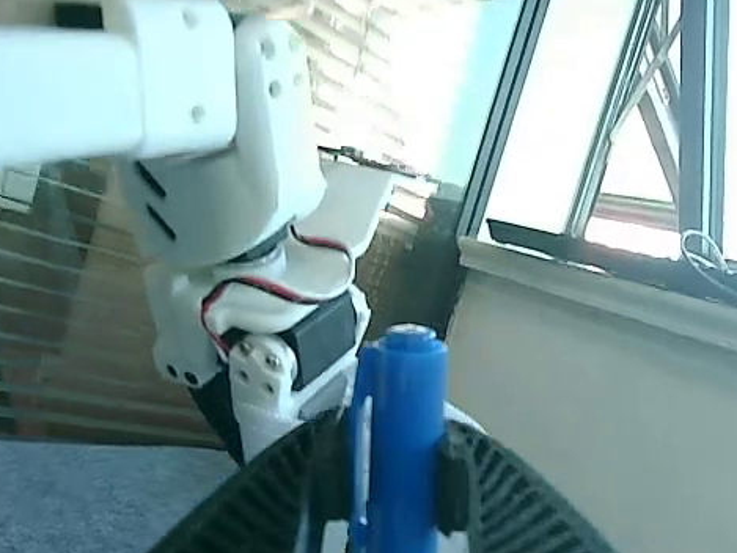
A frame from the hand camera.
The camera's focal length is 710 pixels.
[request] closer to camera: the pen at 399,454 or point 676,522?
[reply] The pen at 399,454.
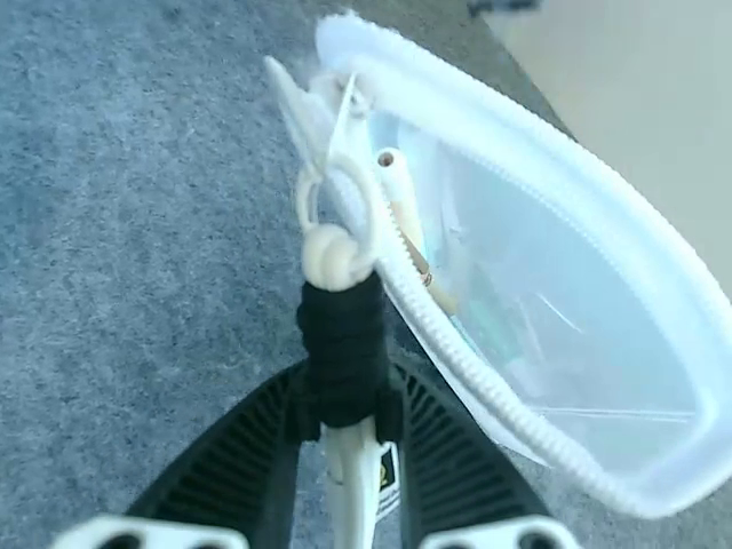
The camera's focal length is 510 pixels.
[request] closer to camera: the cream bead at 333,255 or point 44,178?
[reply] The cream bead at 333,255.
